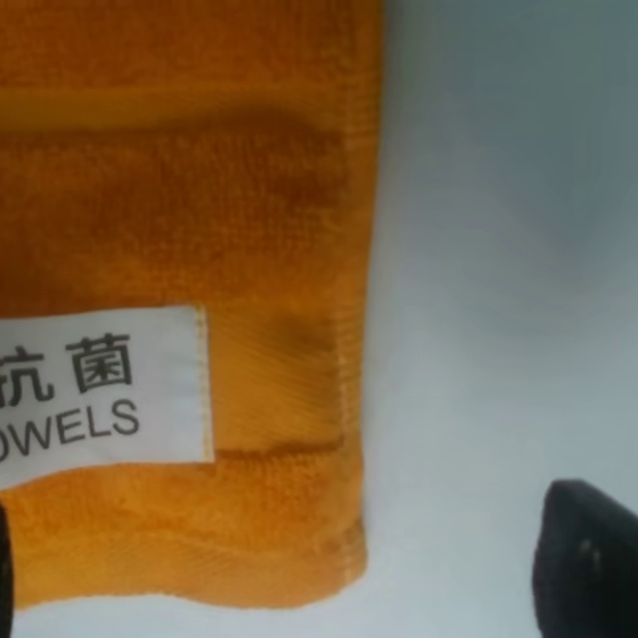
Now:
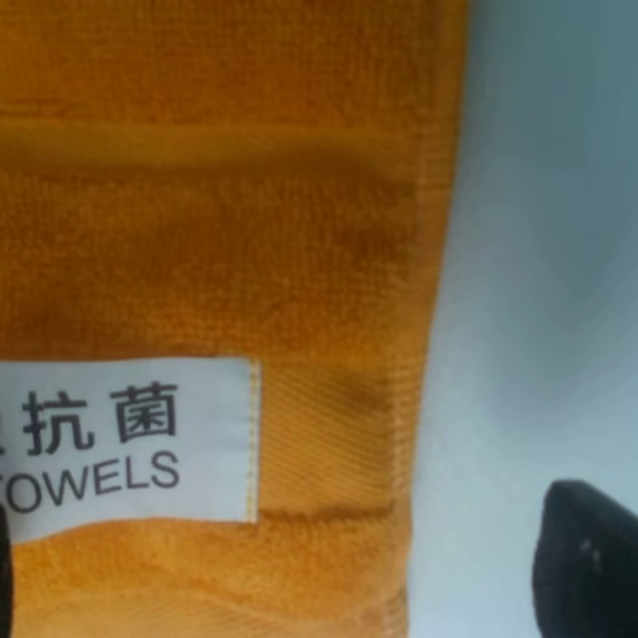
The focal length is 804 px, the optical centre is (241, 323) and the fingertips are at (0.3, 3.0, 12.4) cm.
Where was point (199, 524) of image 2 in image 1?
[161, 467]
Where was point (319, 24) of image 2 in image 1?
out of view
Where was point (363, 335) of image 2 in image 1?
[301, 278]
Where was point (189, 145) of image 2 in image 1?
[126, 106]
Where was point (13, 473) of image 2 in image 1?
out of view
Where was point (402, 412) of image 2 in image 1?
[345, 351]
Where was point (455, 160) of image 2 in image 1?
[380, 107]
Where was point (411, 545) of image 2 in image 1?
[364, 477]
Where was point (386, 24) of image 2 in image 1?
out of view
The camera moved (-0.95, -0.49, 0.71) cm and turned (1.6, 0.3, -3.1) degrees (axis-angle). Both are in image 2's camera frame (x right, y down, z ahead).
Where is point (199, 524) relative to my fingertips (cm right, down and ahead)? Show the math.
In image 1: (161, 467)
Lens distortion: small
Without the rotation = (161, 467) rotated by (-1.6, -0.3, 3.1) degrees = (148, 486)
Disparity in x = 148 − 199 = -51 px
Pixels from centre = 148 − 241 = -93 px
Depth = (focal length × move right − pixels from centre × move ahead) / disparity = (804 × (-0.95) − (-93) × 0.71) / (-51) = (-763.8 − (-66.03)) / (-51) = -697.77 / (-51) = 13.7 cm
Right of the camera = (x − centre x) × depth / focal length = (199 − 241) × 13.7 / 804 = -0.7 cm
Down from the camera = (y − centre y) × depth / focal length = (524 − 323) × 13.7 / 804 = 3.4 cm
Offset = (right, down, depth) − fingertips = (-0.7, 3.4, 13.7) − (0.3, 3.0, 12.4) = (-1.0, 0.4, 1.3) cm
If I closed now, would that point be between the fingertips? maybe
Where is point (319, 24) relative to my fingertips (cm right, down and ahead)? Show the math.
In image 1: out of view, so can't triangulate
Depth ≈ 11.8 cm
Right of the camera = (x − centre x) × depth / focal length = (319 − 241) × 11.8 / 804 = 1.1 cm
Down from the camera = (y − centre y) × depth / focal length = (24 − 323) × 11.8 / 804 = -4.4 cm
Offset = (right, down, depth) − fingertips = (1.1, -4.4, 11.8) − (0.3, 3.0, 12.4) = (0.8, -7.4, -0.6) cm
If I closed now, would that point be between the fingertips? no
